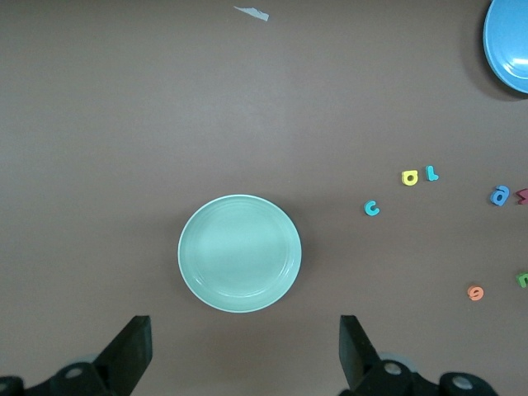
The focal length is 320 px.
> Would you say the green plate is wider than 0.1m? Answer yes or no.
yes
